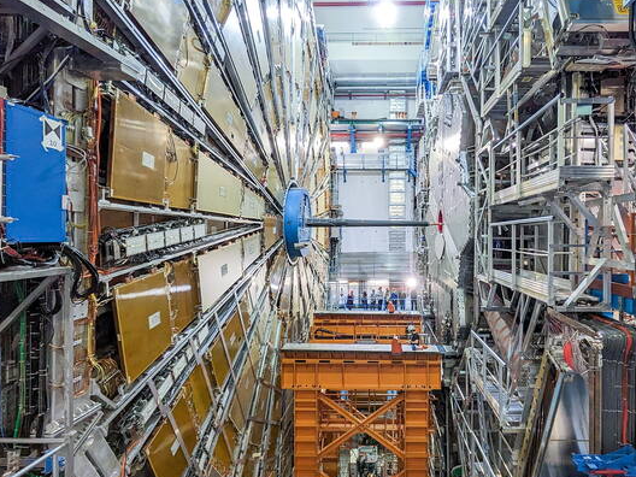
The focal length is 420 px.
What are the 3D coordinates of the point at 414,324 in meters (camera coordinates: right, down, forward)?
(2.96, 2.59, 12.35)

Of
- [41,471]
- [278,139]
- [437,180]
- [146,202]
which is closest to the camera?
[41,471]

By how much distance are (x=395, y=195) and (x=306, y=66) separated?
373 inches

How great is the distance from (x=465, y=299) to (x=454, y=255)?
43.2 inches

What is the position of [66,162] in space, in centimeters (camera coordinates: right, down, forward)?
(-165, -51, 309)

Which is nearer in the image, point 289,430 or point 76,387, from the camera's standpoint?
point 76,387

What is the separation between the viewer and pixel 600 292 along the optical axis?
5897mm

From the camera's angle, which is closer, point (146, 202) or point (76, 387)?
point (76, 387)

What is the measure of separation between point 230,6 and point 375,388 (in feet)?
22.4

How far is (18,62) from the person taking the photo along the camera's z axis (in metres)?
3.10

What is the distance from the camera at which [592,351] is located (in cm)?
445

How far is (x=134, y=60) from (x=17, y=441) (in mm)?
2755

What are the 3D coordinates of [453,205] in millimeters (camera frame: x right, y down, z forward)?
(3354, -811, 9959)

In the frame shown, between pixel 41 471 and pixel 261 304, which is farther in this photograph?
pixel 261 304

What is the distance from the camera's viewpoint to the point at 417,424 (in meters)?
8.02

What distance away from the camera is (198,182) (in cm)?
524

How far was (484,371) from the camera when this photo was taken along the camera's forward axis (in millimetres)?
6664

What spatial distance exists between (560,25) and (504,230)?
459 centimetres

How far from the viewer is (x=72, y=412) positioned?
3.08 m

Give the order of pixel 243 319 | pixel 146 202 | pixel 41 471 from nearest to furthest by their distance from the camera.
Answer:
pixel 41 471, pixel 146 202, pixel 243 319

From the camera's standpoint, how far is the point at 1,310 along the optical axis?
120 inches

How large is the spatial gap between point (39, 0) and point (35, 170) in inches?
40.0

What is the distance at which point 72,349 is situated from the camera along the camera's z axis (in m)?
3.15
